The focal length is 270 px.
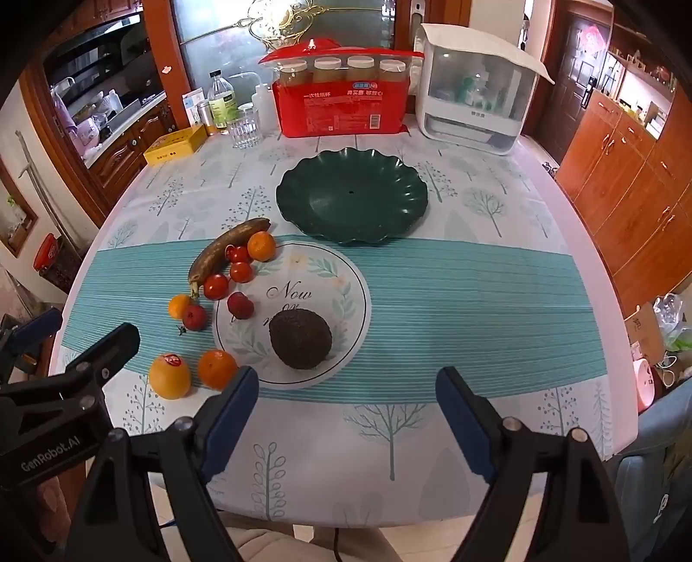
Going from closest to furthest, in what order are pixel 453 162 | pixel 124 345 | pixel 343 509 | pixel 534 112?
pixel 124 345 → pixel 343 509 → pixel 453 162 → pixel 534 112

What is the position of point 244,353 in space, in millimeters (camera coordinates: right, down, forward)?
(-122, 66, 291)

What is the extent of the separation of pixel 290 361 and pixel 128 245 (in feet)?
1.44

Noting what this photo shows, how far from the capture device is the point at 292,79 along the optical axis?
38.6 centimetres

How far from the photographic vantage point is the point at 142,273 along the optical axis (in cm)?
35.3

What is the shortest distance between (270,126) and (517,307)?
26.63 inches

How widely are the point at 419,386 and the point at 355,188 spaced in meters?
0.32

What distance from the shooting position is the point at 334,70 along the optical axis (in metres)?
0.38

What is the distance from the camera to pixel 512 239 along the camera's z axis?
0.38 meters

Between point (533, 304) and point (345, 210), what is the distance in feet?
1.04

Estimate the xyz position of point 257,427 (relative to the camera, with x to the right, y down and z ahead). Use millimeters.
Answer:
(-97, 141, 250)

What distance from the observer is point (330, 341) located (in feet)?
0.85

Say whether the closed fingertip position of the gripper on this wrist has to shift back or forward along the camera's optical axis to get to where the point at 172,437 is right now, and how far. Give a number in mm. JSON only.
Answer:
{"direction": "back", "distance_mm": 65}

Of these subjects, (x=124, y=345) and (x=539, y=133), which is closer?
(x=124, y=345)

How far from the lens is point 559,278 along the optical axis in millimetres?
338

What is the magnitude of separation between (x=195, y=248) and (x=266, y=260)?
5.34 inches

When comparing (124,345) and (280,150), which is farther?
(280,150)

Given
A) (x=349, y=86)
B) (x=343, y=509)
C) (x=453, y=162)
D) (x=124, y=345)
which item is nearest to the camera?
(x=124, y=345)

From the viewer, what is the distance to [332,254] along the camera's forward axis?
358 millimetres

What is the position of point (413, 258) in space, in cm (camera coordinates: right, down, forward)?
(9.2, -5.3, 35.4)

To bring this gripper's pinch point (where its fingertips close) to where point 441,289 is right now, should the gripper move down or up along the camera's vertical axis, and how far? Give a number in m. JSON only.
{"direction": "up", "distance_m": 0.046}

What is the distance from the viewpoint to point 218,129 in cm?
57.5

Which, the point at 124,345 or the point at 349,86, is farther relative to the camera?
the point at 349,86

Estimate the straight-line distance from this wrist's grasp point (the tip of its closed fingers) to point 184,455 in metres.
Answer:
0.09

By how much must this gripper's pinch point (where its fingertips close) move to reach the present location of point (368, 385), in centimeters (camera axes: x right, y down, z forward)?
(2.2, 5.9, 14.5)

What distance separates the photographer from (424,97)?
436 millimetres

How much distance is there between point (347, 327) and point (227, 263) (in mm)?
198
